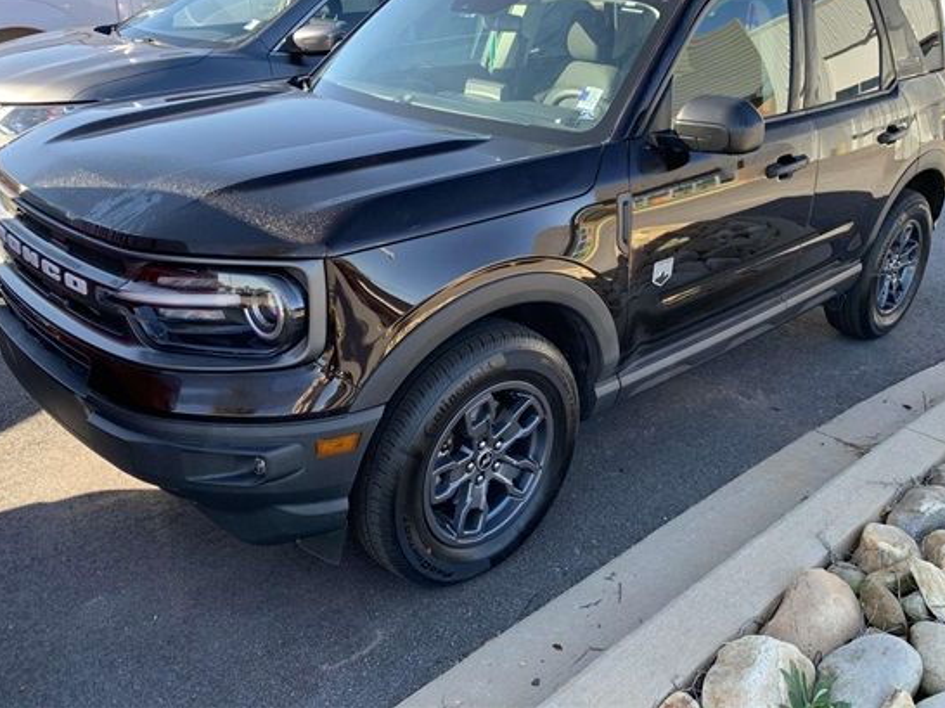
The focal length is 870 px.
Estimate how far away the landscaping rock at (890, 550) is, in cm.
271.7
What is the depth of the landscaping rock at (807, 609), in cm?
243.0
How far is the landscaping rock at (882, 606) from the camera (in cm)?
248.0
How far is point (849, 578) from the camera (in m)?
2.674
